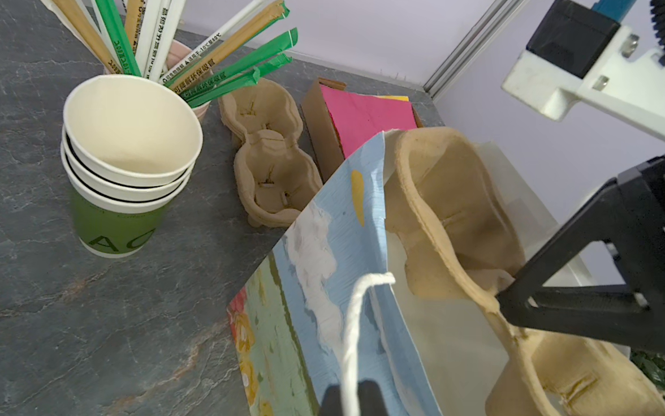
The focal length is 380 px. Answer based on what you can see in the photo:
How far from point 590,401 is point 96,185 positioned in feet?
1.10

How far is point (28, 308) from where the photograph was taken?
31.4 centimetres

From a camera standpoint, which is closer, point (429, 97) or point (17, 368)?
point (17, 368)

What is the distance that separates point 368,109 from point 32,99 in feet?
1.42

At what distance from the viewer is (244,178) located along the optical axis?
42.0 cm

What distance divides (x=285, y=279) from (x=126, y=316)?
7.30 inches

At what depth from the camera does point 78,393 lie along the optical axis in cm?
30.4

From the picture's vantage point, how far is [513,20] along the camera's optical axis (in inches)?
30.50

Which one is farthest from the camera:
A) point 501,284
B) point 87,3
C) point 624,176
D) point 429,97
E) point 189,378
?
point 429,97

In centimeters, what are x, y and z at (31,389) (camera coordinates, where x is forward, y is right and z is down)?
(29.2, -22.0, 12.3)

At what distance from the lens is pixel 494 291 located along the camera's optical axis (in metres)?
0.21

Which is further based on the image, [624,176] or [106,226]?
[106,226]

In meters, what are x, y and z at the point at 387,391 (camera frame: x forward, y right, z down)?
(0.159, 0.023, 0.070)

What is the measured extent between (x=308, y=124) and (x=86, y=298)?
36.2 centimetres

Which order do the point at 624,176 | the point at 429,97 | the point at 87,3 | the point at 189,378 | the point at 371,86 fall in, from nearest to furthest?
the point at 624,176 < the point at 87,3 < the point at 189,378 < the point at 371,86 < the point at 429,97

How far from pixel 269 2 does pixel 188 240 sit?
0.24m

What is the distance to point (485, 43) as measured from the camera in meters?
0.82

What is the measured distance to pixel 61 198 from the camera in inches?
14.41

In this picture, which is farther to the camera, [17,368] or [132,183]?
[17,368]

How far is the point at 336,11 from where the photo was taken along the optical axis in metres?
0.68

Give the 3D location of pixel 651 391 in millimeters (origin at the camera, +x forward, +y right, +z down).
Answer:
(208, 175, 94)

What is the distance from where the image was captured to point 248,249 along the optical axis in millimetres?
437

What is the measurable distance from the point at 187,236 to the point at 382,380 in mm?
306
